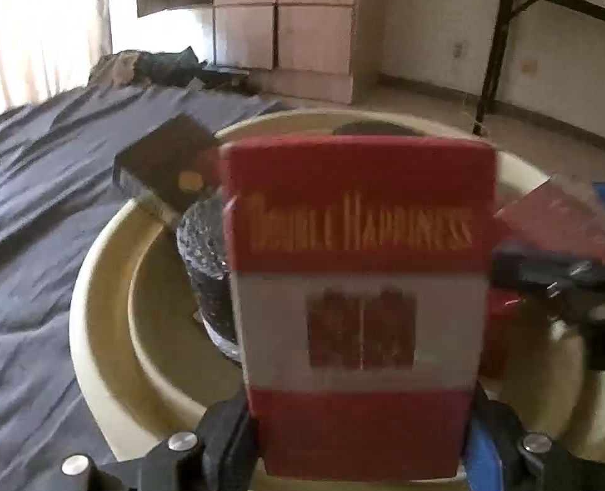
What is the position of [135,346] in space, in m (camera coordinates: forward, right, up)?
(0.137, -0.067, -0.038)

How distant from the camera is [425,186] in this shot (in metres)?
0.073

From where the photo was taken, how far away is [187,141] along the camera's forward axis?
19.2 cm

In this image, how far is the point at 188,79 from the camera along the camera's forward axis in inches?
62.96

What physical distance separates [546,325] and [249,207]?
5.76 inches

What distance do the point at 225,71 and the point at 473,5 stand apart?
1263 millimetres

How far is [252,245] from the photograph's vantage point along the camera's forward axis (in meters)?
0.081

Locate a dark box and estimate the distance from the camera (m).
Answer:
(162,167), 0.180 m

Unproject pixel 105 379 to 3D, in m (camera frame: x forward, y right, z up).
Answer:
(0.121, -0.075, -0.048)

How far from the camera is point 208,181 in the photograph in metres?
0.181

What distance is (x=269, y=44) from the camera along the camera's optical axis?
164.8cm

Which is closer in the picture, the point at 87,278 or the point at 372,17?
the point at 87,278

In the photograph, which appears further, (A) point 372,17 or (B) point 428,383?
(A) point 372,17

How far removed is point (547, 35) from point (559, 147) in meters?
0.584

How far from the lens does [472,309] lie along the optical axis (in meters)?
0.077

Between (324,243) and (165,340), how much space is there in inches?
4.13

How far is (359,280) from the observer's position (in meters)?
0.079

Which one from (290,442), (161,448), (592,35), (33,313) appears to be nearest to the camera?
(161,448)

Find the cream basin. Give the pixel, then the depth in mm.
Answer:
(100, 335), 138 mm

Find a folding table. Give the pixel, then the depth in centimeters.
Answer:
(582,5), 99.1 centimeters
